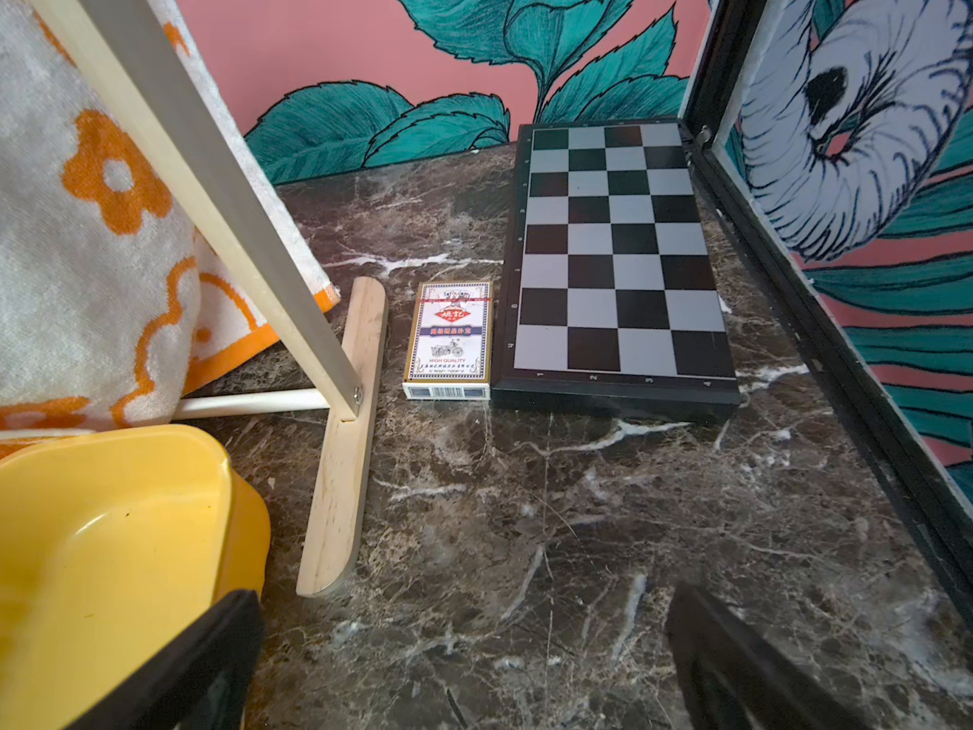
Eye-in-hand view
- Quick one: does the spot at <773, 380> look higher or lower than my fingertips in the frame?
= Higher.
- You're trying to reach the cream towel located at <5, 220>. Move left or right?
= left
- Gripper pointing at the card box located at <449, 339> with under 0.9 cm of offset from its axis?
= No.
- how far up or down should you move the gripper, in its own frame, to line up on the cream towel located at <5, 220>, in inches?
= up by 3
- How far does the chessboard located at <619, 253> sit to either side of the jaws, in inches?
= right by 4
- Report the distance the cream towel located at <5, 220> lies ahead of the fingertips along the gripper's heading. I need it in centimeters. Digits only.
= 11
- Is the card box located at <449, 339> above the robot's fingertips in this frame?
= Yes.
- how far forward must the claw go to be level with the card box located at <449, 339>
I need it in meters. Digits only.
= 0.21
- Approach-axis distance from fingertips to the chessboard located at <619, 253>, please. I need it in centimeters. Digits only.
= 24
